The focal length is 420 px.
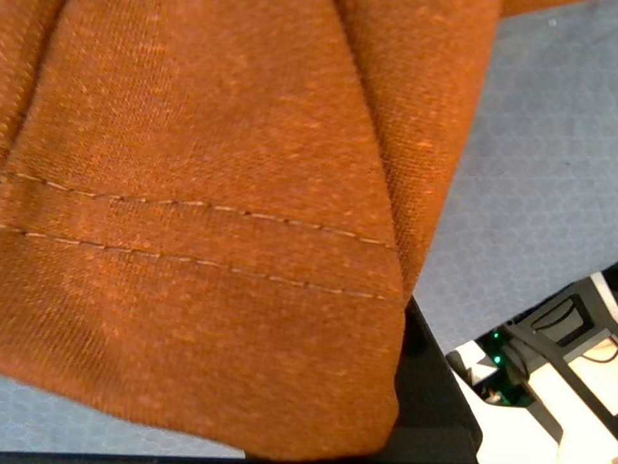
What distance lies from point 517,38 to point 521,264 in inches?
3.29

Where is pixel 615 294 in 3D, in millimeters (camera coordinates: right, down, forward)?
(418, 85, 569)

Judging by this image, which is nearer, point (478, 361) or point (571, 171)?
point (571, 171)

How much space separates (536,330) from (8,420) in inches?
24.53

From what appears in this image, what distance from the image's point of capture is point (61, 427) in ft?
0.546

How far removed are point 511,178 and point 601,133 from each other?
3.3cm

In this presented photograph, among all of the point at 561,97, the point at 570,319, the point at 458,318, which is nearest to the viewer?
the point at 561,97

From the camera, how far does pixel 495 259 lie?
160 mm

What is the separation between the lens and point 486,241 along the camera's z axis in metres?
0.156

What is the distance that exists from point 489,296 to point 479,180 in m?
0.053

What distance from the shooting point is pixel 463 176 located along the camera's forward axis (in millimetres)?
145

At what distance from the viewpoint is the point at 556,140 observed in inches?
5.57

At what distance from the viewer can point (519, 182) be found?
0.481 ft

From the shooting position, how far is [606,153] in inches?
5.76

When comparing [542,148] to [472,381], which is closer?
[542,148]

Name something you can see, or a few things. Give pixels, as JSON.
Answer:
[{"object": "stitched hem", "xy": [181, 232]}]

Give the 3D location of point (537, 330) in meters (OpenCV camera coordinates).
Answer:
(0.325, 0.141, 0.594)

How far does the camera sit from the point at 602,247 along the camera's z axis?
0.562ft
